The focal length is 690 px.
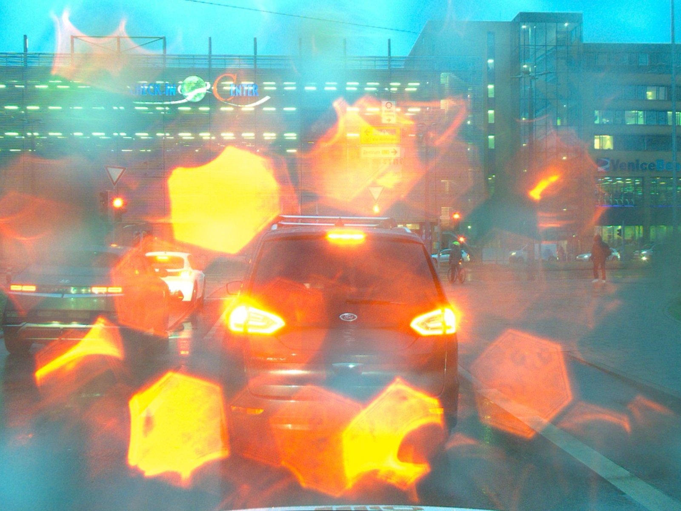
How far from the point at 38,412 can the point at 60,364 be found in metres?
0.67

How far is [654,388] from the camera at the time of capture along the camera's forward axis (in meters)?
7.90

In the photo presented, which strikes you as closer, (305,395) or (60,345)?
(305,395)

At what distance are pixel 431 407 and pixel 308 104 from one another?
23.2 m

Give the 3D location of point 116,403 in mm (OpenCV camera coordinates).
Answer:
(-3171, 1997, 9730)

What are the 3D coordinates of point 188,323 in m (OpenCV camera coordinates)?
(-3.91, 1.67, 17.66)

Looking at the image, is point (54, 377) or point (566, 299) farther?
point (566, 299)

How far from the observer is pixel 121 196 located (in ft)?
83.7

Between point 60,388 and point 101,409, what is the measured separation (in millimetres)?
628

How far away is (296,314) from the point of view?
4.71m

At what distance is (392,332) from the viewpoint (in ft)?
15.3

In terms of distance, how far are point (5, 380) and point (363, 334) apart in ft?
21.8

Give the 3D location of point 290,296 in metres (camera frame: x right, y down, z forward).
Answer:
(-0.36, 0.28, 4.88)

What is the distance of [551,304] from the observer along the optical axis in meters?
16.9

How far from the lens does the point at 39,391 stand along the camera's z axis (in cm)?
950

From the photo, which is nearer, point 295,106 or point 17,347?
point 17,347

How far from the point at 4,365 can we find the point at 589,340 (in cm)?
868

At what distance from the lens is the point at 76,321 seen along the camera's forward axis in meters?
9.62

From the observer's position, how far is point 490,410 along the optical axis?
15.4 feet

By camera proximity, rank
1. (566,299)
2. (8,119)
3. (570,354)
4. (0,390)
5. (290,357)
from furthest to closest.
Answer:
(8,119)
(566,299)
(570,354)
(0,390)
(290,357)

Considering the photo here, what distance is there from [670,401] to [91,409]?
289 inches

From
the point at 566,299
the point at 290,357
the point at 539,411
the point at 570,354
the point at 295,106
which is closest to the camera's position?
the point at 290,357

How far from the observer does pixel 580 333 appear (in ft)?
38.5
